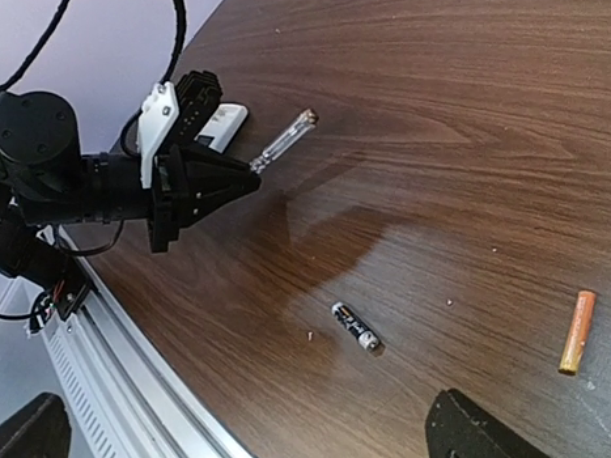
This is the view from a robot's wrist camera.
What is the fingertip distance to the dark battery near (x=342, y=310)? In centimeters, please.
20.3 cm.
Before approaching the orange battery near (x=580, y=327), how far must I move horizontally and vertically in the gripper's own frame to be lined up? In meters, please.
Right by 0.171 m, down by 0.048 m.
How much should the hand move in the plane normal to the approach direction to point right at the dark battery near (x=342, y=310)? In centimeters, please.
Right by 6.4 cm, down by 10.1 cm.
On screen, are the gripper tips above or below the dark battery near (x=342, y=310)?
Below.
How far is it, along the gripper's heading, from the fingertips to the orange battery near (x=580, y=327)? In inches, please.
2.7 in.
